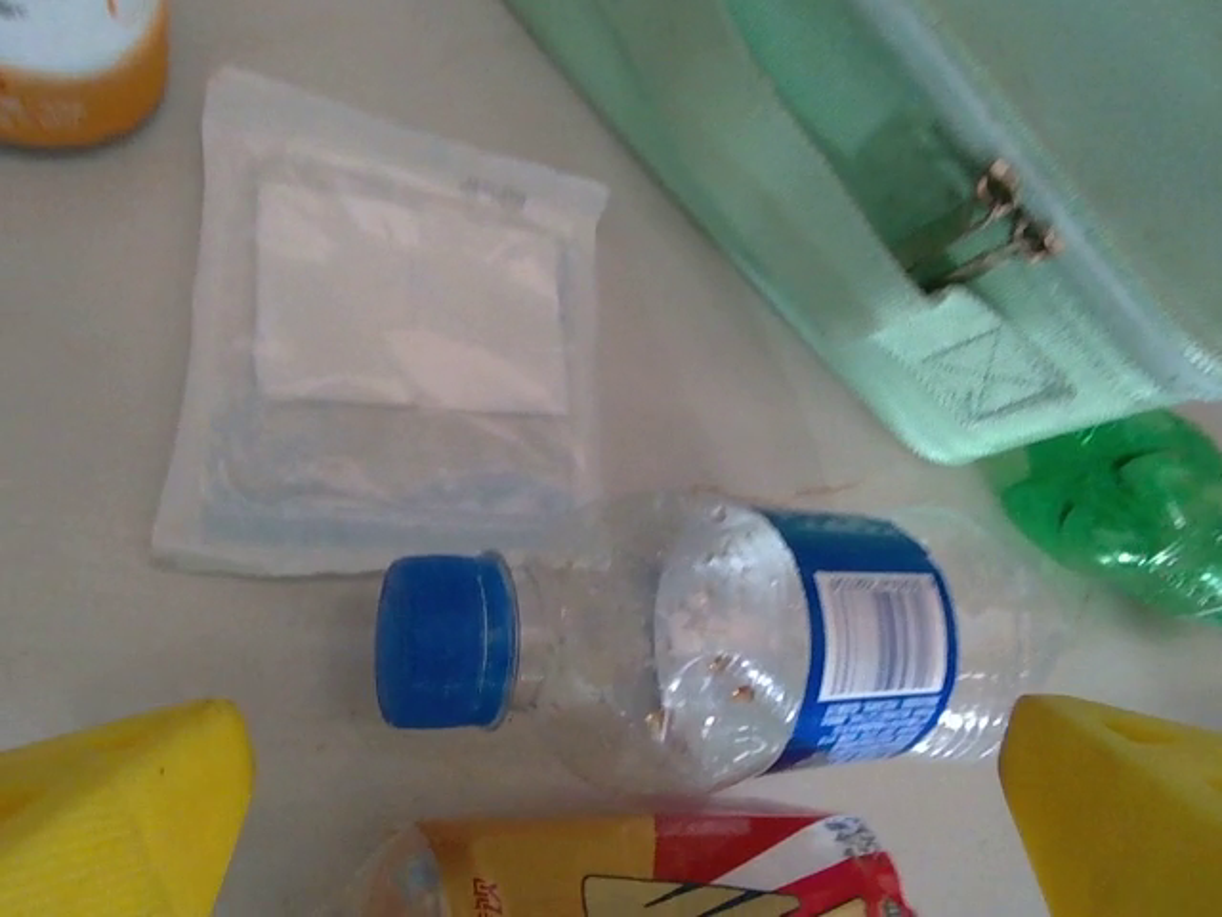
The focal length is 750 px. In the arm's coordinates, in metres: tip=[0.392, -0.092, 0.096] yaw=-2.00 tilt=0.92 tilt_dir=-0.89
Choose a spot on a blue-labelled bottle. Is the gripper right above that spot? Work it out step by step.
Blue-labelled bottle: pixel (701, 640)
Going straight down, the gripper lands at: (502, 735)
Offset right in the image ≈ 0.029 m
Offset up in the image ≈ 0.016 m
Image right, in the arm's axes = (cos(yaw), sin(yaw)) = (cos(-2.00), sin(-2.00)) = (-0.416, -0.909)
Image up, in the arm's axes = (-sin(yaw), cos(yaw)) = (0.909, -0.416)
Move = offset right × image right + offset up × image up = 0.029 × (-0.416, -0.909) + 0.016 × (0.909, -0.416) = (0.002, -0.033) m
Target = tip + move = (0.392, -0.092) + (0.002, -0.033) = (0.394, -0.125) m
Distance to move = √(0.002² + (-0.033)²) = 0.033 m
Lined up (within 0.02 m)? 0.033 ≥ 0.02, so no
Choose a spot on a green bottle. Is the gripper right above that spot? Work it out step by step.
Green bottle: pixel (1117, 497)
Going straight down, the gripper lands at: (502, 735)
Offset right in the image ≈ 0.201 m
Offset up in the image ≈ 0.068 m
Image right, in the arm's axes = (cos(yaw), sin(yaw)) = (cos(-2.00), sin(-2.00)) = (-0.416, -0.909)
Image up, in the arm's axes = (-sin(yaw), cos(yaw)) = (0.909, -0.416)
Move = offset right × image right + offset up × image up = 0.201 × (-0.416, -0.909) + 0.068 × (0.909, -0.416) = (-0.022, -0.211) m
Target = tip + move = (0.392, -0.092) + (-0.022, -0.211) = (0.370, -0.303) m
Distance to move = √((-0.022)² + (-0.211)²) = 0.212 m
Lined up (within 0.02 m)? 0.212 ≥ 0.02, so no
